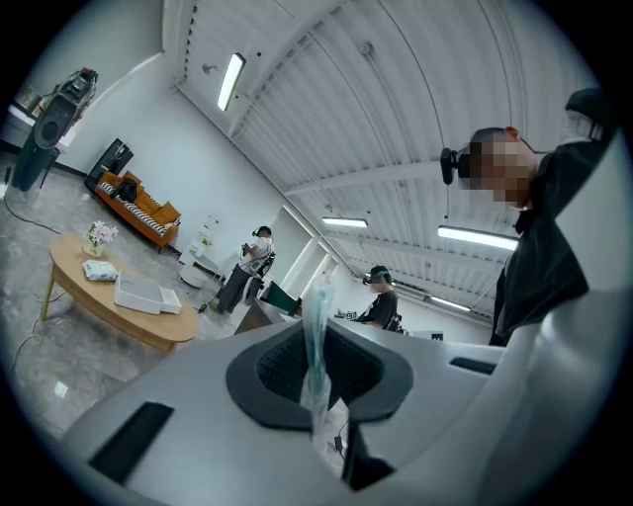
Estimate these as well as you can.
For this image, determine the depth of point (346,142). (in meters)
roughly 1.913 meters
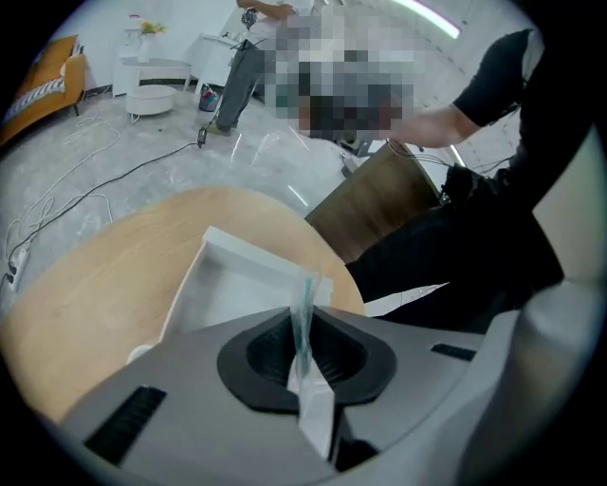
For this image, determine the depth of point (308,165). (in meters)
roughly 1.680 meters
